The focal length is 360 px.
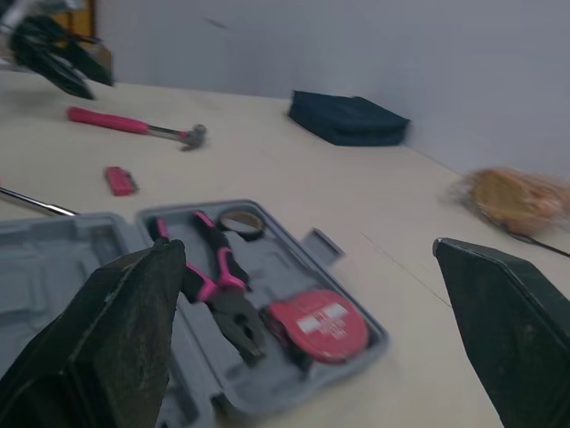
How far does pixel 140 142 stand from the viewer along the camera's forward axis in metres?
0.467

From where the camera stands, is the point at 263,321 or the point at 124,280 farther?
the point at 263,321

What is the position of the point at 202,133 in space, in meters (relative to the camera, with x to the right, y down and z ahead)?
(-0.118, -0.116, 0.524)

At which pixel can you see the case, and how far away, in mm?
[268, 298], 255 mm

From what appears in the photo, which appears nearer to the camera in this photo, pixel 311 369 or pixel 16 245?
pixel 311 369

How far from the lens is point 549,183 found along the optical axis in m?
0.544

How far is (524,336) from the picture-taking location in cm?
6.3

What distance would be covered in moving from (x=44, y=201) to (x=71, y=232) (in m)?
0.069

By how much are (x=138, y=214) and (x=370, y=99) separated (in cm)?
70.2

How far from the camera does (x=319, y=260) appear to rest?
29.5cm

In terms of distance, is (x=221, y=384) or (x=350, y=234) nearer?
(x=221, y=384)

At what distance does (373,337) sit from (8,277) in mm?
229

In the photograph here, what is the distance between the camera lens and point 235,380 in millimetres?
191

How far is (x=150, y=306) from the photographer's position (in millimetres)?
74

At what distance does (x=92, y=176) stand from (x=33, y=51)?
186mm

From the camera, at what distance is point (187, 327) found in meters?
0.211

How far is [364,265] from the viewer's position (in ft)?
1.092

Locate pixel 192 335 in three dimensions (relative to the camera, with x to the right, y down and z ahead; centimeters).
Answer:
(-5.2, 6.9, 20.6)
